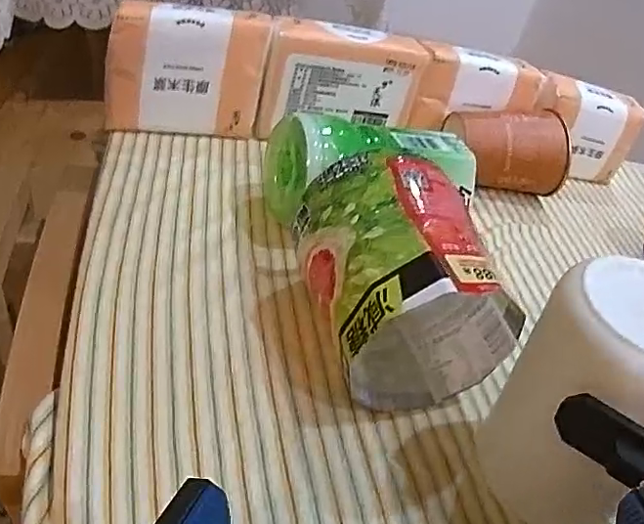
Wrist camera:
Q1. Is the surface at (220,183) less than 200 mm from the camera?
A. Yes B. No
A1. B

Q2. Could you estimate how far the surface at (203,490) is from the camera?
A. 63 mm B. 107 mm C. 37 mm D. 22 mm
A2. B

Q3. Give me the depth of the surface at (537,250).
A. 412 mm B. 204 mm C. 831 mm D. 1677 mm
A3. A

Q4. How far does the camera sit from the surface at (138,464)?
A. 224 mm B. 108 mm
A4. A

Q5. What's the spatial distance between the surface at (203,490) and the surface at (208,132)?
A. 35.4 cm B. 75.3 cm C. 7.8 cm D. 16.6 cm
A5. A

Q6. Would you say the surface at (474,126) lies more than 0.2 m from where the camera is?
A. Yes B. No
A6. A

